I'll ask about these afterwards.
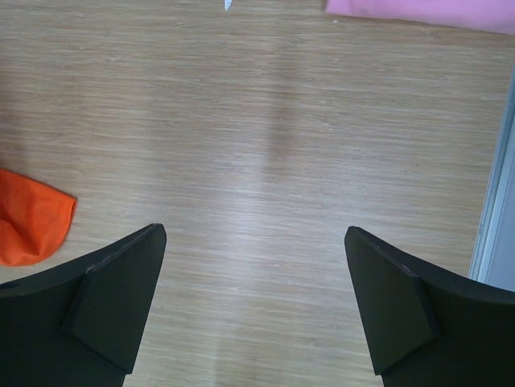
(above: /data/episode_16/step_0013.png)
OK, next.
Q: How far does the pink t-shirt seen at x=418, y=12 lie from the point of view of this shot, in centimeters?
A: Estimated at 28.9 centimetres.
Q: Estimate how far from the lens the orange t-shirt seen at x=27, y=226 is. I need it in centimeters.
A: Depth: 40.1 centimetres.
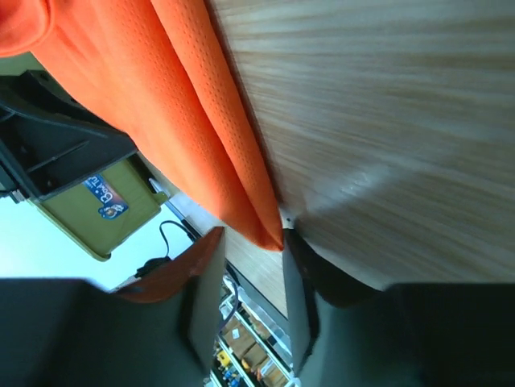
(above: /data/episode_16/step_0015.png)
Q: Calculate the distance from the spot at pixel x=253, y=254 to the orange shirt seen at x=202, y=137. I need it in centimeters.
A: approx 18.8 centimetres
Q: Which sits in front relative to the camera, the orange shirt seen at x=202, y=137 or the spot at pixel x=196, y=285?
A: The spot at pixel x=196, y=285 is closer to the camera.
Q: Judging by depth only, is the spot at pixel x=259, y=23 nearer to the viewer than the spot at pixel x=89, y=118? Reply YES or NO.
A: YES.
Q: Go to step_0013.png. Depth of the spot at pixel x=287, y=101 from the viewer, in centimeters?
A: Depth: 35.0 centimetres.
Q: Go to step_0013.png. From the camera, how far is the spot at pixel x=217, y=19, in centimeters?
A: Roughly 34.2 centimetres.
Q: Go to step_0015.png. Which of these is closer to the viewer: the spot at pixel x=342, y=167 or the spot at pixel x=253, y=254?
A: That's the spot at pixel x=342, y=167.
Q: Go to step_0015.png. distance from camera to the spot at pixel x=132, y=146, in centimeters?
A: Looks like 23.2 centimetres.
